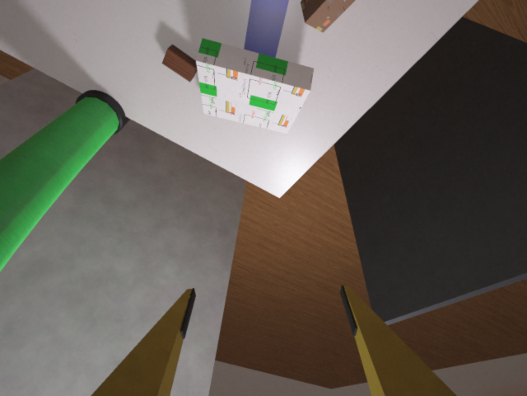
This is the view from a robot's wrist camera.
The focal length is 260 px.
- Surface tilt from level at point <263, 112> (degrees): 33
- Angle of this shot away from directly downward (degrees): 44
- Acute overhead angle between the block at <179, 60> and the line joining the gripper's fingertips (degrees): 36
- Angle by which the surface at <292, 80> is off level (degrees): 57
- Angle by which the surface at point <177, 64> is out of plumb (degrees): 90
